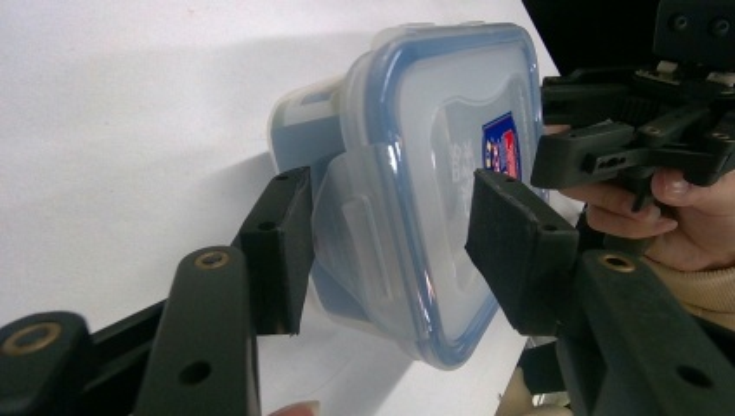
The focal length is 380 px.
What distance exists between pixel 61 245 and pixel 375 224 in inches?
2.99

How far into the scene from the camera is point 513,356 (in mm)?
206

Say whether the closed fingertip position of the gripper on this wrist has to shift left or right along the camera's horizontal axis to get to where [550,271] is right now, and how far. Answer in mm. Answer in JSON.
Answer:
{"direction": "right", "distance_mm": 26}

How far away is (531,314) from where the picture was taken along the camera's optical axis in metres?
0.08

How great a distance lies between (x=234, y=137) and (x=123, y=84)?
0.04 m

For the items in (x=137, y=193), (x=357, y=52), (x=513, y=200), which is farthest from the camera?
(x=357, y=52)

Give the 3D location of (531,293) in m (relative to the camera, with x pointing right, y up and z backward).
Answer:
(0.034, -0.018, -0.077)

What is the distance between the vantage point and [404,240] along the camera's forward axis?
0.09 metres

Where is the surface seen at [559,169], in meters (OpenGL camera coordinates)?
(0.075, 0.015, -0.145)

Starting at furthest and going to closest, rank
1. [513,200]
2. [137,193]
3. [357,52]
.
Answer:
1. [357,52]
2. [137,193]
3. [513,200]

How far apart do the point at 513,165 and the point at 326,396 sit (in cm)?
11.2

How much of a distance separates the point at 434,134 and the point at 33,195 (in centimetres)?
10.1

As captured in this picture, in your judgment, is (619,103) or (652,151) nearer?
(652,151)

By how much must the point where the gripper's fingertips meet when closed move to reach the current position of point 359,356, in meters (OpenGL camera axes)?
(-0.013, -0.048, -0.025)

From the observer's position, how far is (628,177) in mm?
184

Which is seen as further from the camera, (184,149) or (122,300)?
(184,149)

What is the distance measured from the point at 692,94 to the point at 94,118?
0.795 ft

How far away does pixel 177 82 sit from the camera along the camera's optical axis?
0.12 metres

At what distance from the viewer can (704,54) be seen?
0.18m

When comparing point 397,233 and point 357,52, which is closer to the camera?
point 397,233

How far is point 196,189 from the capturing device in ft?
0.38

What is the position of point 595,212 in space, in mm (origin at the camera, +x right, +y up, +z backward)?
(136, -3, -220)

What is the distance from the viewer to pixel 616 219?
212 mm

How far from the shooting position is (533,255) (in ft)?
0.24

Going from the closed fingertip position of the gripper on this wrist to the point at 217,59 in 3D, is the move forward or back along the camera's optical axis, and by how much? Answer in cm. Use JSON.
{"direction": "forward", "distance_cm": 2.5}

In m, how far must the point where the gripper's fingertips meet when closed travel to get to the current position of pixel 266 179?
0.06
